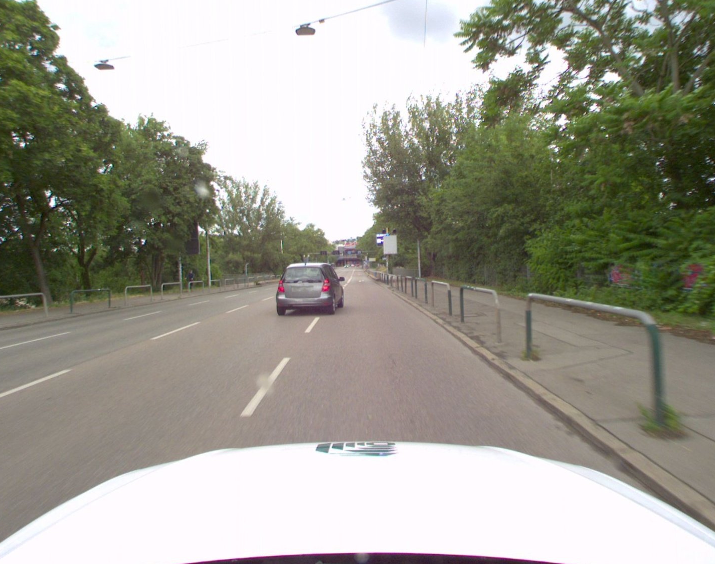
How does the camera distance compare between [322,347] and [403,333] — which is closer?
[322,347]

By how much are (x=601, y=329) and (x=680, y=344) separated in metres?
1.89

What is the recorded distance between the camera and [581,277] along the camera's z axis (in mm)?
16176

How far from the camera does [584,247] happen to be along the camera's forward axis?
1649 centimetres

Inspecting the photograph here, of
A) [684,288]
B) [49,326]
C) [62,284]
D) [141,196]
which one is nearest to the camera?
[684,288]

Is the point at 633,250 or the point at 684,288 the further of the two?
the point at 633,250

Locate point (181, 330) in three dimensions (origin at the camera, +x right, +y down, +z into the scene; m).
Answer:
(-4.11, 1.11, 11.34)

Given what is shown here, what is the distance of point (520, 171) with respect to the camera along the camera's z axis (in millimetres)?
23280

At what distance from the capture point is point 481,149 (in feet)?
74.7

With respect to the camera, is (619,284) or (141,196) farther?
(141,196)

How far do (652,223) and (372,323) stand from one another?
24.3 feet

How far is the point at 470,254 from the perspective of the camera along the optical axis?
31117 mm

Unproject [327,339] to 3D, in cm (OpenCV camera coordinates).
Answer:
(-59, 111, 971)

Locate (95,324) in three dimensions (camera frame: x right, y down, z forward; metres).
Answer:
(-7.97, 1.24, 14.74)

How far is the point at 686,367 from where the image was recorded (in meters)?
6.03

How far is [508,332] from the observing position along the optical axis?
9.51 meters

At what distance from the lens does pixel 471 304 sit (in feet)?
52.9

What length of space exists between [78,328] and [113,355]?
239 inches

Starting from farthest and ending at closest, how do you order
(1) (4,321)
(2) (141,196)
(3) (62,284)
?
(2) (141,196), (3) (62,284), (1) (4,321)

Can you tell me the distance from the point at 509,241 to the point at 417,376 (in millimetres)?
19212

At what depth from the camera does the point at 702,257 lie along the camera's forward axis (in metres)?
10.3

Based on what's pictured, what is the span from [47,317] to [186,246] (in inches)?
908

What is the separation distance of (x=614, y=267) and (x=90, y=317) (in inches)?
694
